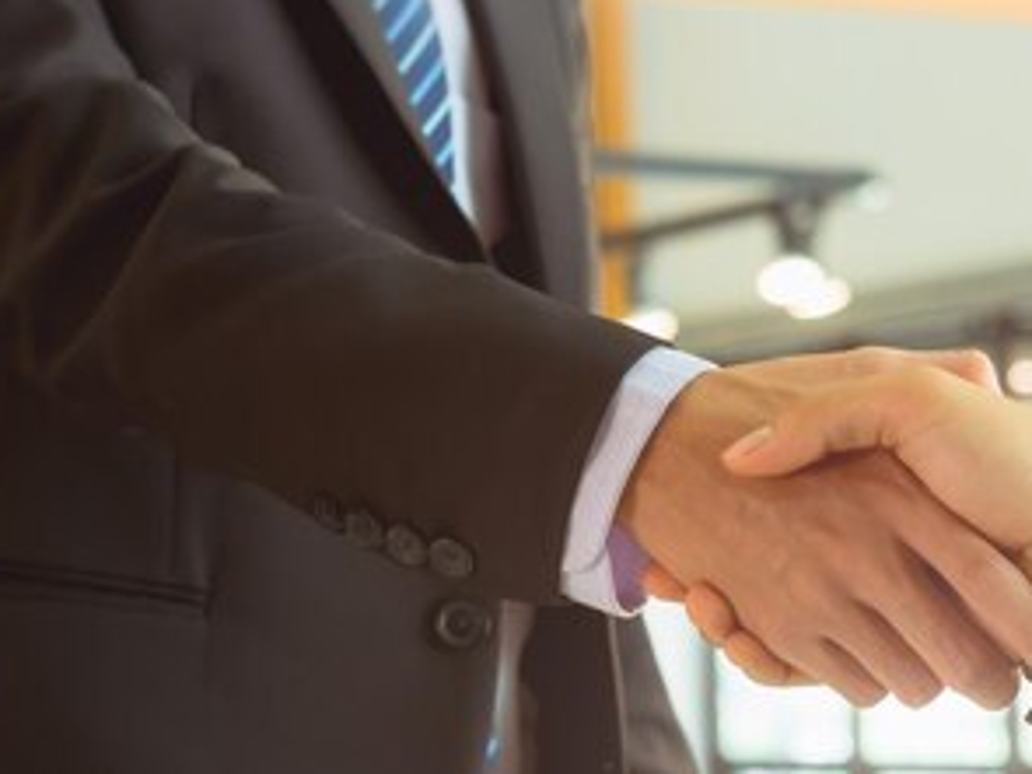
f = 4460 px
The image puts the white shirt cuff at a depth of 1.46 metres.
